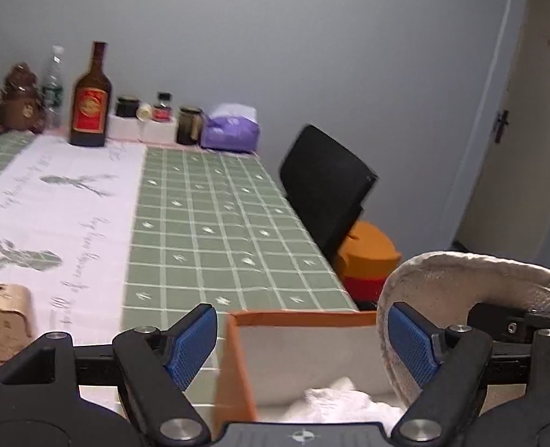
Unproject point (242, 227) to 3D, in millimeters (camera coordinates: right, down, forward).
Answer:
(-56, 6, 694)

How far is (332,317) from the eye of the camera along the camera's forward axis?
32.3 cm

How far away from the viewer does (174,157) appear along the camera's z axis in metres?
0.967

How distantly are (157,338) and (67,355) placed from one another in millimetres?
28

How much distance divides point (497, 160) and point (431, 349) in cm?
289.2

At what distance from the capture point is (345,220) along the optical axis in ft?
2.372

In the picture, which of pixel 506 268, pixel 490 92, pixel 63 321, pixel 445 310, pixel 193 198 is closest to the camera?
pixel 506 268

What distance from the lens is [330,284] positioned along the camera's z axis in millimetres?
583

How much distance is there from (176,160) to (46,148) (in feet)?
1.048

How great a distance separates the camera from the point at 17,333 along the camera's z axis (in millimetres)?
294

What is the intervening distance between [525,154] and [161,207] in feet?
8.025

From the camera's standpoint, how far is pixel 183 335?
0.379 ft

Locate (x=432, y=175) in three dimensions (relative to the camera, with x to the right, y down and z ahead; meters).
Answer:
(0.574, -0.174, 1.411)

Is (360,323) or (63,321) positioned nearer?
(360,323)

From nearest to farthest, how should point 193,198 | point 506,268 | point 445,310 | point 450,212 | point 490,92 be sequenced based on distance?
point 506,268 < point 445,310 < point 193,198 < point 490,92 < point 450,212

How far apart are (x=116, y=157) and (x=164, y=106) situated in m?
0.227

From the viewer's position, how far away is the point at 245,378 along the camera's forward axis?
24.0 centimetres

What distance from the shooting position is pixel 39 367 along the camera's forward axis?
8.3 centimetres

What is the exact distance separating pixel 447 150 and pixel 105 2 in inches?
48.23

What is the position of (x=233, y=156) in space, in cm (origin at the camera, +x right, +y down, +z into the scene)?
(-11.0, -17.5, 106.1)

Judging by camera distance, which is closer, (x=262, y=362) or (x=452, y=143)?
(x=262, y=362)

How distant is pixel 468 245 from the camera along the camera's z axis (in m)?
2.755

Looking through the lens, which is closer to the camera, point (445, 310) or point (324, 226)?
point (445, 310)
